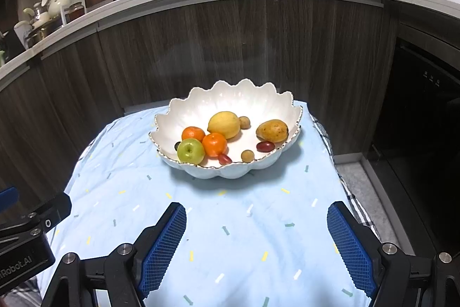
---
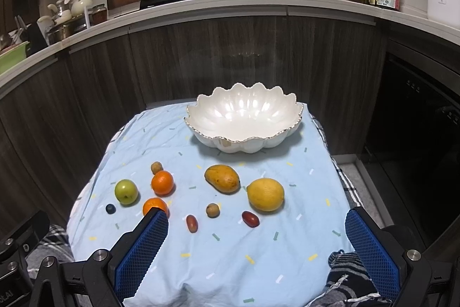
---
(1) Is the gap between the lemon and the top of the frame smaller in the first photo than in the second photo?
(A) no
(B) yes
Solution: (B)
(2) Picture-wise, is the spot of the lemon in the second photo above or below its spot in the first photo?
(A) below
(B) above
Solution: (A)
